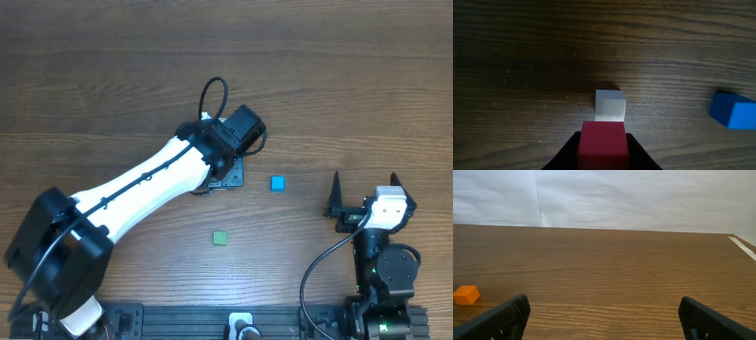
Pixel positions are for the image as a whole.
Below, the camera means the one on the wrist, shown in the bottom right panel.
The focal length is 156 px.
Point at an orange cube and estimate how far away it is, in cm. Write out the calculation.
Position in the image: (466, 295)
Edge pixels: (466, 285), (466, 305)
Apparent size = 305 - 285 = 20 px
Physical size ~ 3.8 cm
Depth = focal length * physical size / apparent size = 156 * 3.8 / 20 = 29.6 cm
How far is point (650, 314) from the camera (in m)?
0.30
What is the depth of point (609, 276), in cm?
38.8
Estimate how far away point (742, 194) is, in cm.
57.3
